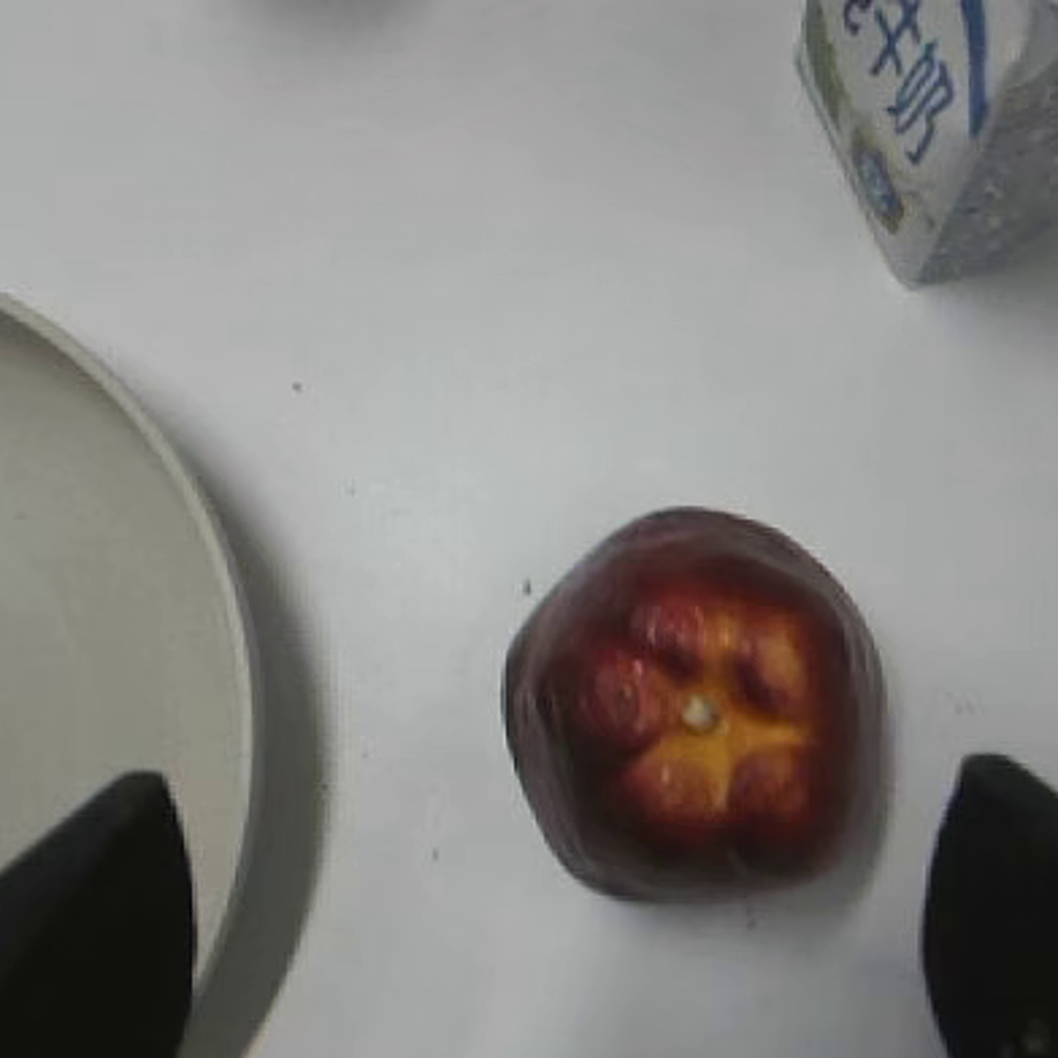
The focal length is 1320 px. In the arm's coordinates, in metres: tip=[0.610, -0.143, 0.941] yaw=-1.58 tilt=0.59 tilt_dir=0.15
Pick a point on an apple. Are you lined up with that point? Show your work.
Apple: at (702, 704)
Going straight down, the gripper lands at: (612, 849)
Error right in the image ≈ 0.015 m
Error up in the image ≈ 0.021 m
Image right, in the arm's axes = (cos(yaw), sin(yaw)) = (cos(-1.58), sin(-1.58)) = (-0.009, -1.000)
Image up, in the arm's axes = (-sin(yaw), cos(yaw)) = (1.000, -0.009)
Move = error right * image right + error up * image up = 0.015 * (-0.009, -1.000) + 0.021 * (1.000, -0.009) = (0.021, -0.015) m
Goal = tip + move = (0.610, -0.143) + (0.021, -0.015) = (0.631, -0.158) m
Length of the move = sqrt(0.021^2 + (-0.015)^2) = 0.026 m
Lined up (within 0.02 m)? 0.026 >= 0.02, so no
